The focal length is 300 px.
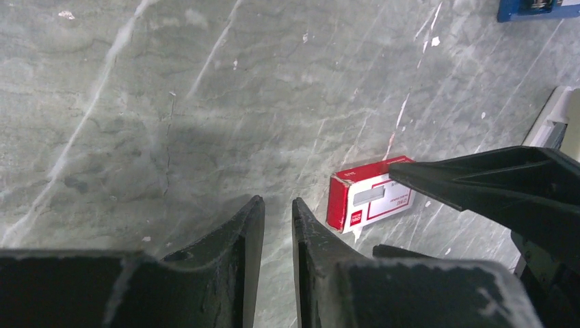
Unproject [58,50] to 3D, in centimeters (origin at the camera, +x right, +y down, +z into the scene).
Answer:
(-7.6, -3.8, 9.6)

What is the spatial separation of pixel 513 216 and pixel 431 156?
121mm

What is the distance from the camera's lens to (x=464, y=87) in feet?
0.767

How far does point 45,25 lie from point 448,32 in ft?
0.719

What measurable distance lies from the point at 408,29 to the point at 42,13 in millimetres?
176

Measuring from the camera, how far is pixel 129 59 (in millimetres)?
108

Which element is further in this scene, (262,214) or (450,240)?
(450,240)

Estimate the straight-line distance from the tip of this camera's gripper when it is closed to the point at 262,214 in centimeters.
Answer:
1.2

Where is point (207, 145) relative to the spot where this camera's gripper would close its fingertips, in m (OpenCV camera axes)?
(-0.032, -0.027, -0.013)

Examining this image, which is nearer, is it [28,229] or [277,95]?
[28,229]

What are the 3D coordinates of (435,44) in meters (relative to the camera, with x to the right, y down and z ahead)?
(0.098, -0.082, 0.196)

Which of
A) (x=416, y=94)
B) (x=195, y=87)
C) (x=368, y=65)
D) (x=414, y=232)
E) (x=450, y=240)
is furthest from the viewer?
(x=450, y=240)

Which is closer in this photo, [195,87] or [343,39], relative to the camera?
[195,87]

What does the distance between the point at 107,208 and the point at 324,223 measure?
0.424ft

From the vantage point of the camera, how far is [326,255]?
7.5cm

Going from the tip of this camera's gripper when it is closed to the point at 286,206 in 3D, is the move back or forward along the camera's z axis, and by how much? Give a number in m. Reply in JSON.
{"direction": "forward", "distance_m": 0.027}

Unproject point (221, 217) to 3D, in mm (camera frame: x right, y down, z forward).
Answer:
(-36, 27, 155)

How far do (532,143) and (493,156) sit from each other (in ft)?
0.765

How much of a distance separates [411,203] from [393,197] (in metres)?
0.025

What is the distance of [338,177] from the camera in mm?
184

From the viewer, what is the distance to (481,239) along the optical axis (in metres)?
0.384

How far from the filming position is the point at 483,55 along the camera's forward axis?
23.2cm

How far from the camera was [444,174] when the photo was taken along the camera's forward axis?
0.555ft

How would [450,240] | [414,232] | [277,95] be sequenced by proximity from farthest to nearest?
[450,240], [414,232], [277,95]

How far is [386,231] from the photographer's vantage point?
0.816 ft

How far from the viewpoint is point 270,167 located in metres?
0.160

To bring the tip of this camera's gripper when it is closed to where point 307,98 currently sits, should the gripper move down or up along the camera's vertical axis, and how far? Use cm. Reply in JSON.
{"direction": "up", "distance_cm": 5.3}
